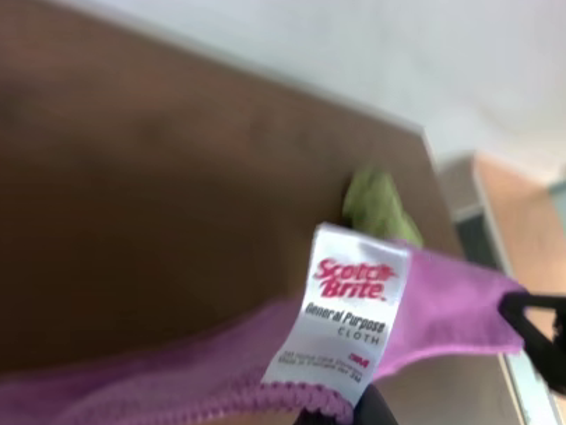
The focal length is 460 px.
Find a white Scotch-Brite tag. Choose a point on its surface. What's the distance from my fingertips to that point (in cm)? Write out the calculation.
Where the fingertips would meet: pixel (338, 406), depth ≈ 9.5 cm
White Scotch-Brite tag: pixel (329, 355), depth ≈ 9.0 cm
Ahead = object depth − fingertip depth = 9.0 − 9.5 = -0.5 cm
Right of the fingertips ≈ -0.2 cm
Down from the fingertips ≈ -1.2 cm
Distance = √(ahead² + right² + down²) = √((-0.5)² + (-0.2)² + (-1.2)²) = 1.3 cm
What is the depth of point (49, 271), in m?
0.28
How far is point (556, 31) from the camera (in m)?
0.73
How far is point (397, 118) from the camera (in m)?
0.84
